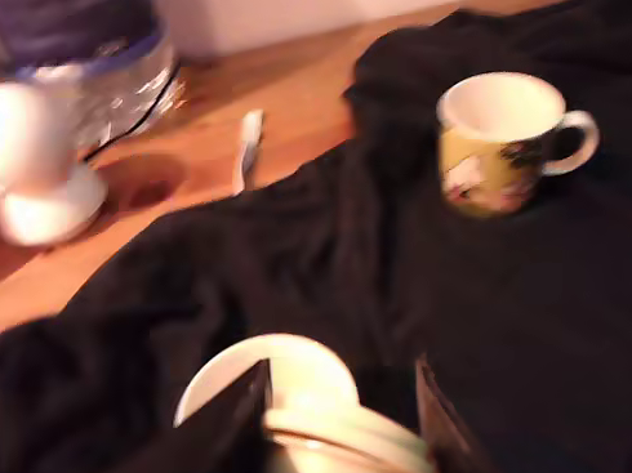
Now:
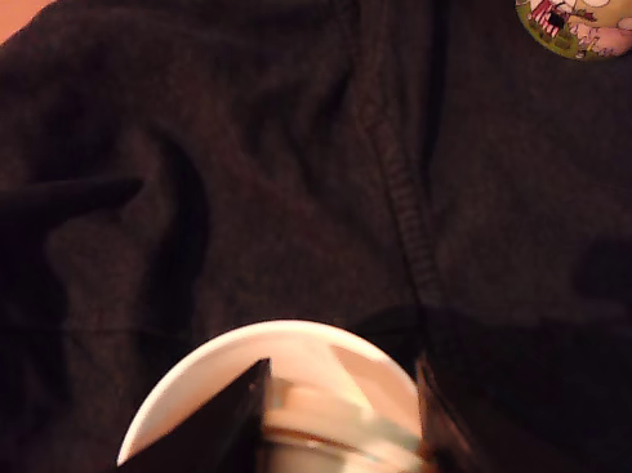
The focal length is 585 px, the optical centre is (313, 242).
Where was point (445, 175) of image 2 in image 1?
[396, 289]
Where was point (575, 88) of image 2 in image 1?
[483, 233]
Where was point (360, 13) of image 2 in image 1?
[340, 204]
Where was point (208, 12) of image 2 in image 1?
[248, 213]
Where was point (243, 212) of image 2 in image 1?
[266, 318]
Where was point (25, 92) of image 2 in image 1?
[140, 263]
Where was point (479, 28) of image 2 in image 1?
[417, 206]
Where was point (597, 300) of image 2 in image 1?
[504, 356]
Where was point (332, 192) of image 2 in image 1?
[322, 304]
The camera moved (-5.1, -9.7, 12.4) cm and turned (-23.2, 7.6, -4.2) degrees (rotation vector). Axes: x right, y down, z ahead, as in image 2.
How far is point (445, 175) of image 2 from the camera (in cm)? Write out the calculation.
Same point in image 1: (396, 289)
Lens distortion: small
With the camera's turn undone = (396, 289) rotated by (23.2, -7.6, 4.2) degrees = (324, 49)
Parallax in y = 49 − 175 = -126 px
Pixels from centre = 49 − 242 = -193 px
Depth = (focal length × move down − pixels from centre × move ahead) / parallax = (585 × (-9.7) − (-193) × 12.4) / (-126) = (-5674.5 − (-2393.2)) / (-126) = -3281.3 / (-126) = 26.0 cm
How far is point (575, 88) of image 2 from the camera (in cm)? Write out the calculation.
Same point in image 1: (483, 233)
Lens distortion: small
With the camera's turn undone = (483, 233) rotated by (23.2, -7.6, 4.2) degrees = (421, -4)
Parallax in x = 421 − 575 = -154 px
Pixels from centre = 421 − 313 = 108 px
Depth = (focal length × move right − pixels from centre × move ahead) / parallax = (585 × (-5.1) − 108 × 12.4) / (-154) = (-2983.5 − 1339.2) / (-154) = -4322.7 / (-154) = 28.1 cm
